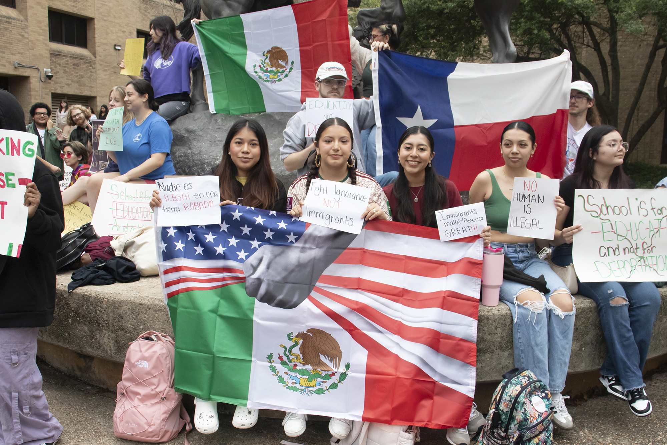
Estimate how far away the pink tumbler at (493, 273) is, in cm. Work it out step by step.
Edge pixels: (494, 248), (490, 306)
Real span ≈ 33.7 cm
Span in pixels = √((494 − 490)² + (306 − 248)²) = 58 px
Focal length ≈ 510 px
Depth = focal length × real span ÷ span in pixels = 510 × 33.7 ÷ 58 = 296.3 cm
